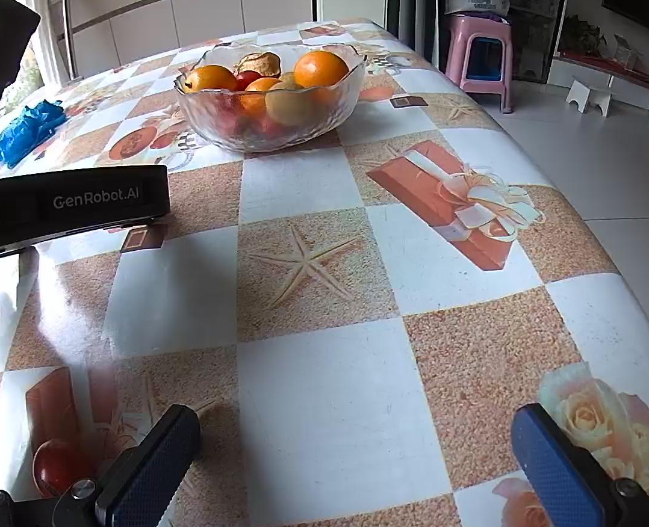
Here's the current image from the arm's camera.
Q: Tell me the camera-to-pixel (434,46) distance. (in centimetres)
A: ~133.7cm
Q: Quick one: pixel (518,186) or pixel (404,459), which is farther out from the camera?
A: Pixel (518,186)
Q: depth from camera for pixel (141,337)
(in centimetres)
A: ~13.6cm
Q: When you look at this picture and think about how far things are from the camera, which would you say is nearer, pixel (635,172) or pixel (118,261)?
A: Pixel (118,261)
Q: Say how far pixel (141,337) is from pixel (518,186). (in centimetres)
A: ~20.0cm
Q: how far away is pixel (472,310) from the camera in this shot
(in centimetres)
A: ~13.4cm
